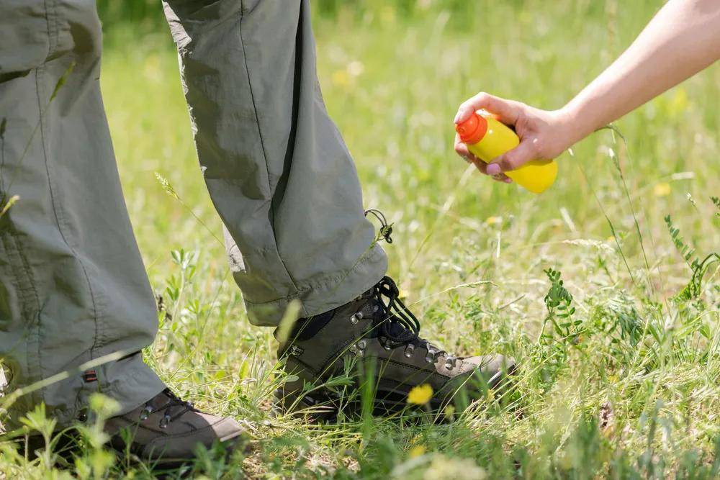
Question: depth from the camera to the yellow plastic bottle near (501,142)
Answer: about 161.4 centimeters

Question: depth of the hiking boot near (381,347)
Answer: about 159.7 centimeters

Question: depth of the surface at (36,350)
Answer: about 137.3 centimeters

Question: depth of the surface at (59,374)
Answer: about 137.2 centimeters

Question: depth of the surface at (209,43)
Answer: about 147.1 centimeters

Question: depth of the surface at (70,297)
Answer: about 137.8 centimeters

